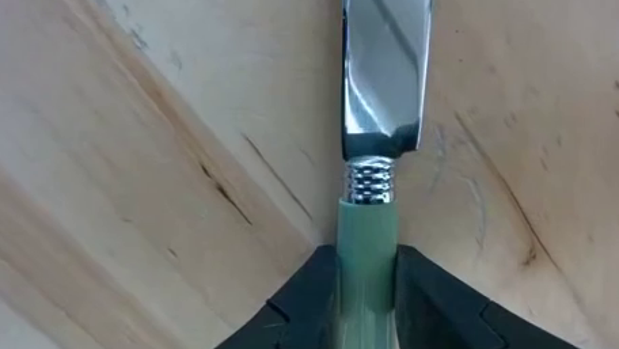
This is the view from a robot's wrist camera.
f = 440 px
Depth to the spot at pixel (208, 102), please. 77mm
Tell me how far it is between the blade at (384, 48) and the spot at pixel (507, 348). 49mm
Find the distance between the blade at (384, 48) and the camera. 72mm
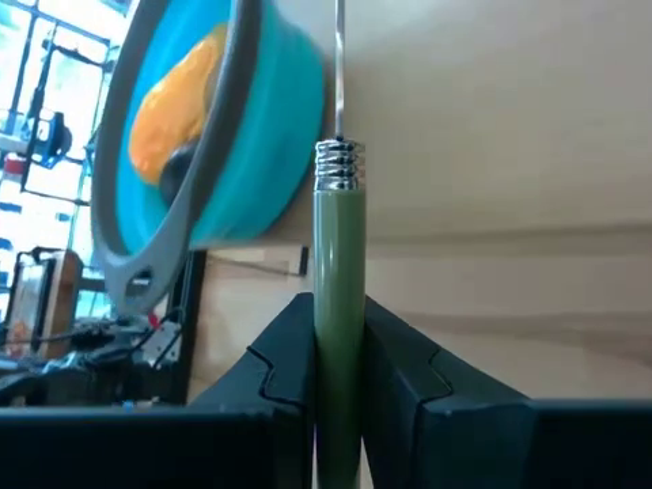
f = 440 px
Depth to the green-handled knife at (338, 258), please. 86mm
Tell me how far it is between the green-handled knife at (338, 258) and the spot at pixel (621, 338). 242mm
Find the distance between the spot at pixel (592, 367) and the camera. 266mm
